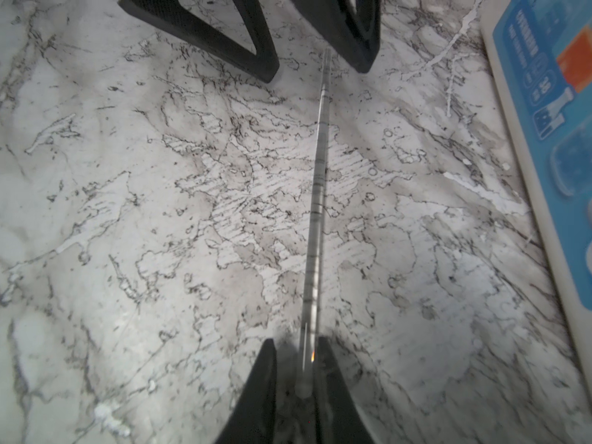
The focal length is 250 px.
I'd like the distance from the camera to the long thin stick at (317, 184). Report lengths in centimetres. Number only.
13.4
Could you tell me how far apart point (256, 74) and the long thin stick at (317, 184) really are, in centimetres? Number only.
7.2
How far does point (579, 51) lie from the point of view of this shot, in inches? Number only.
4.4
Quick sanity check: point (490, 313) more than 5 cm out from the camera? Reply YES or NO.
YES
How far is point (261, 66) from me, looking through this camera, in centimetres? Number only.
14.4
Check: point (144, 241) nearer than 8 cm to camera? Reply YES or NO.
NO
